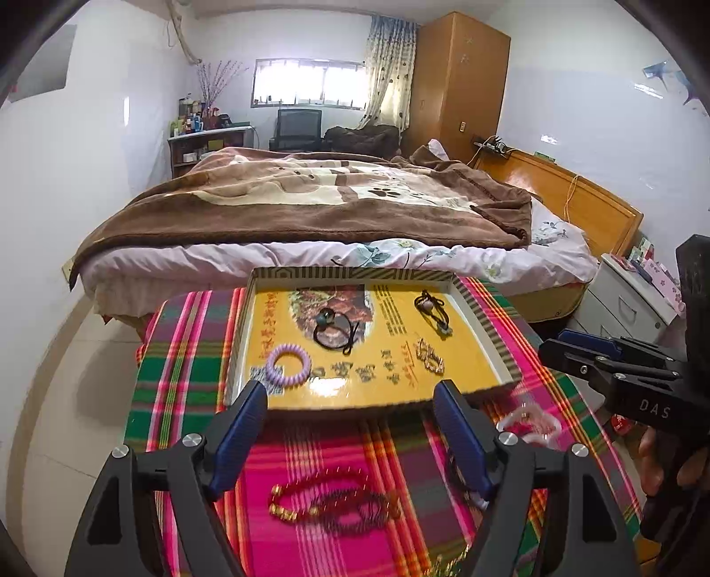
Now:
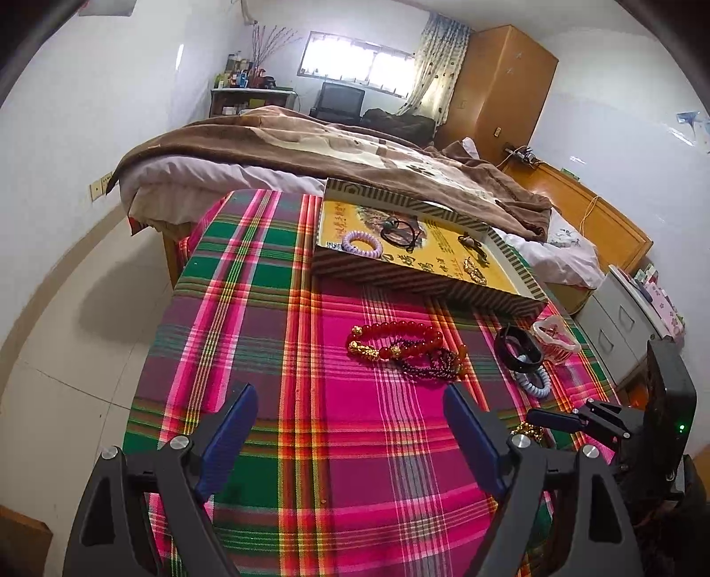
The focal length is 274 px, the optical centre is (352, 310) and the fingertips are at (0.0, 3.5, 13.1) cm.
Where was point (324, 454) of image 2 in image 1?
out of view
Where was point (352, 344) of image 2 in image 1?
[271, 507]
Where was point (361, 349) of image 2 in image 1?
[280, 514]
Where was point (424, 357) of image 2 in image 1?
[350, 508]
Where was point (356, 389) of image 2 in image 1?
[279, 550]
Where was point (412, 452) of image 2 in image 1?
out of view
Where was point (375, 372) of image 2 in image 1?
[297, 531]
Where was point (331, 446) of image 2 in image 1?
out of view
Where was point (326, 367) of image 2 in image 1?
[251, 529]
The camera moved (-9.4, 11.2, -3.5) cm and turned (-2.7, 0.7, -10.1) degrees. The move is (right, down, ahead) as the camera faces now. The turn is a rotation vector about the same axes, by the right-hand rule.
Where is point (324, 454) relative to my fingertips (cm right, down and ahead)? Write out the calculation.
In image 1: out of view, so can't triangulate
Depth ≈ 15.1 cm
Right of the camera ≈ -1.7 cm
Down from the camera ≈ 8.8 cm
Offset = (right, down, depth) - fingertips = (-1.7, 8.8, 15.1) - (0.0, 3.5, 13.1) = (-1.7, 5.3, 2.0) cm
Is that point where the fingertips would close? no
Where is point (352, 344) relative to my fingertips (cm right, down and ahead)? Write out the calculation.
In image 1: (271, 507)
Lens distortion: too large to triangulate
Depth ≈ 21.3 cm
Right of the camera = (x - centre x) * depth / focal length = (352 - 352) * 21.3 / 274 = 0.0 cm
Down from the camera = (y - centre y) * depth / focal length = (344 - 310) * 21.3 / 274 = 2.6 cm
Offset = (right, down, depth) - fingertips = (0.0, 2.6, 21.3) - (0.0, 3.5, 13.1) = (0.0, -0.9, 8.2) cm
Is that point where the fingertips would close? no
